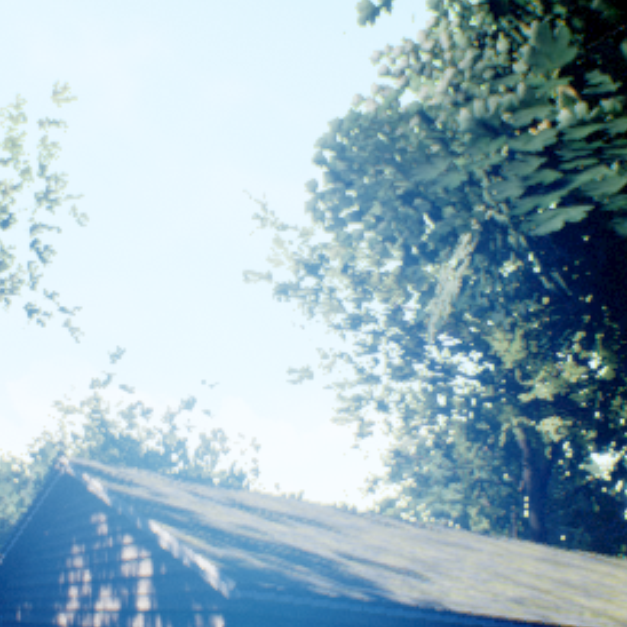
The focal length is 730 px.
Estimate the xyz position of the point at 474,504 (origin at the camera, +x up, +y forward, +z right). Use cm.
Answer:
(-805, 3158, 636)

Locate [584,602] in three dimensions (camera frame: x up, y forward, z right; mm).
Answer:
(-3952, 10467, 3535)

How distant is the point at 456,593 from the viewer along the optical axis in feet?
28.2

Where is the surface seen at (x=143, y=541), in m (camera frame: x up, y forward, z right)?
(-3.19, 9.78, -2.41)

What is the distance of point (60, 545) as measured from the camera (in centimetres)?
1287

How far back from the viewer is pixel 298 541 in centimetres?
942

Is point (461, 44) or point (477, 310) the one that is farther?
point (477, 310)

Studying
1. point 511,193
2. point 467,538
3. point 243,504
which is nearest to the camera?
point 511,193

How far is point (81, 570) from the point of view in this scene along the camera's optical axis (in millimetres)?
11577

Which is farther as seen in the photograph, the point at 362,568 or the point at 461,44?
the point at 461,44

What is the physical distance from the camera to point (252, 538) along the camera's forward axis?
343 inches

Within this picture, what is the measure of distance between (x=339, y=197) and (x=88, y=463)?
19.7ft

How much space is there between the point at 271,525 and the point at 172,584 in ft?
6.26

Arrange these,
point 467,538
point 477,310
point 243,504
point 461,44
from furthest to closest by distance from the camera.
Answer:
point 477,310 → point 467,538 → point 461,44 → point 243,504

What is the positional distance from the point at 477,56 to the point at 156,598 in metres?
10.6

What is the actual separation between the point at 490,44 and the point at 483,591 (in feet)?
36.3

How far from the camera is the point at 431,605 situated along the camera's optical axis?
757 centimetres

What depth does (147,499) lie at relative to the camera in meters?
9.59

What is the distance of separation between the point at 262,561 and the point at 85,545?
5522mm

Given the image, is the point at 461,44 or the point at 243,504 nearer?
the point at 243,504

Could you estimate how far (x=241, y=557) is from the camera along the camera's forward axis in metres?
7.44

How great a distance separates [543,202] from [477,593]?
15.0 feet

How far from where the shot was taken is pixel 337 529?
11520 mm
